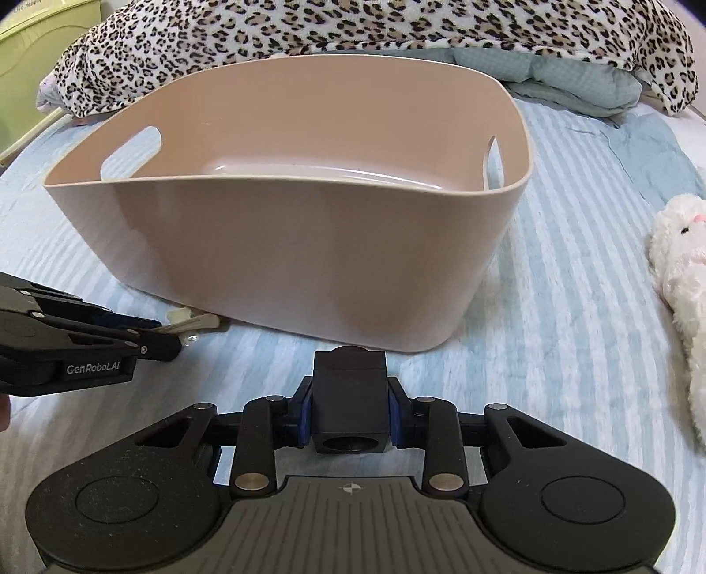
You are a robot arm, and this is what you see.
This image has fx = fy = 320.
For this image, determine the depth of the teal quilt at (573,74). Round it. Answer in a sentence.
I'd estimate 35 cm.
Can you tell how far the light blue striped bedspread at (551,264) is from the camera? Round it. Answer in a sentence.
I'd estimate 21 cm.
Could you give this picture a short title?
Grippers by an empty bin
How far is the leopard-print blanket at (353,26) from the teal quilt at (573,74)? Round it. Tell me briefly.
Around 37 cm, point to point.
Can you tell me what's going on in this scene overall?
A container with cut-out handles sits on a bed with striped bedding, and a gripper is in the foreground. Another gripper reaches in from the left beside a small pale object. Patterned bedding lies at the back, and a fluffy toy is partly visible at the right edge.
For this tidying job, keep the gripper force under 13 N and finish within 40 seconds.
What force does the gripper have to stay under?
13 N
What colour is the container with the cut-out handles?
Pale pinkish beige
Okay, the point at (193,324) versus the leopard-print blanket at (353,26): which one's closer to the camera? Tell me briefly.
Closer: the point at (193,324)
